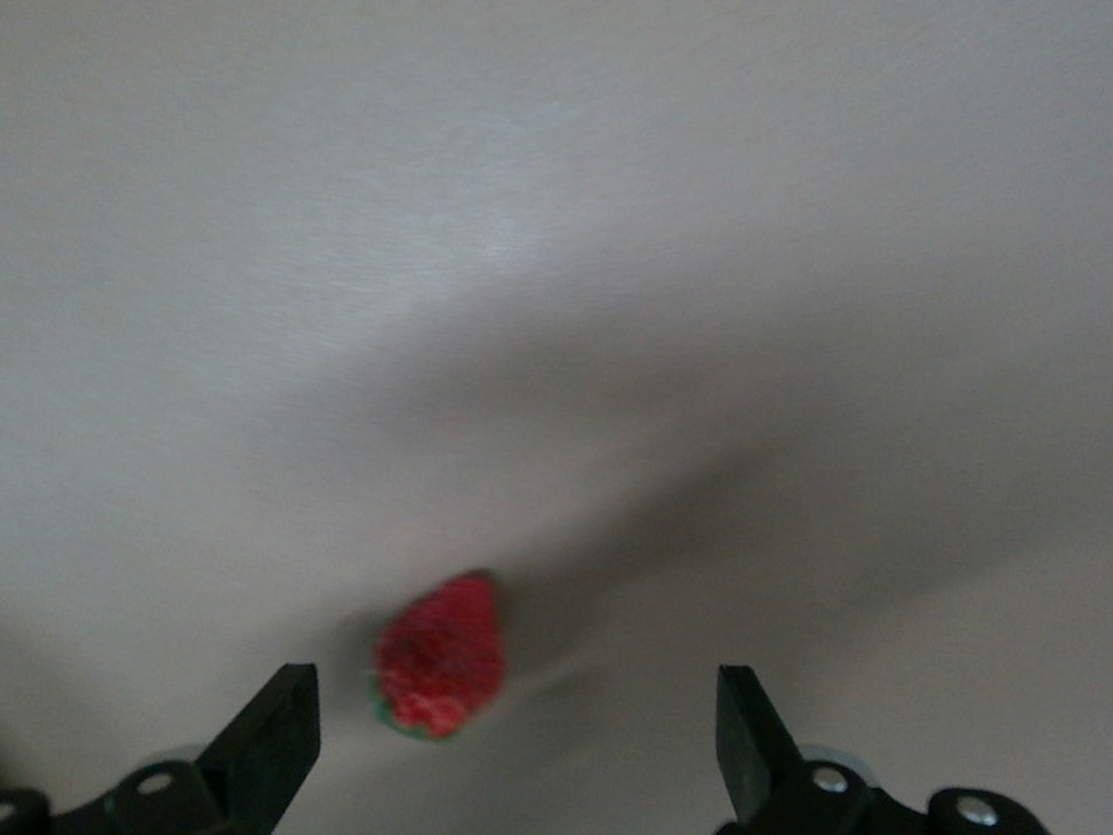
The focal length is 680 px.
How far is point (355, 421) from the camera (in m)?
0.17
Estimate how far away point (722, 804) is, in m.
0.19
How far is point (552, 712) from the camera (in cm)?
18.2
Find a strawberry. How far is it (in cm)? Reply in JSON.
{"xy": [439, 656], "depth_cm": 15.5}
